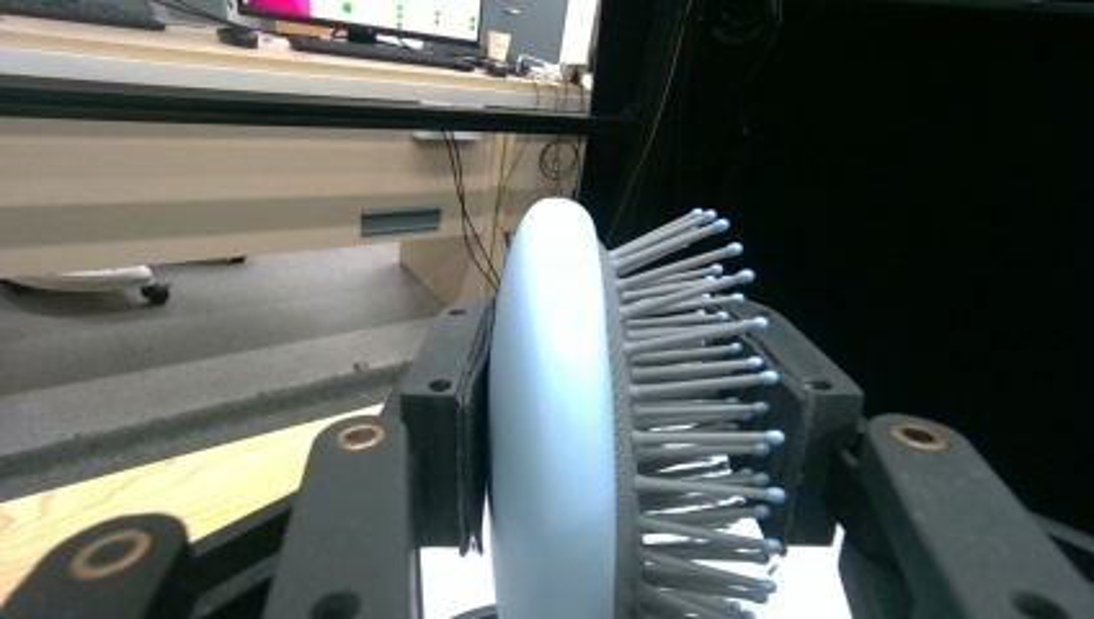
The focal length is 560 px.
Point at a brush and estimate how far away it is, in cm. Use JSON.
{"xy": [576, 542], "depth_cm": 7.0}
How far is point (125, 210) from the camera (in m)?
1.07
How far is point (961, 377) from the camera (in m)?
1.00
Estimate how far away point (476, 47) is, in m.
1.59
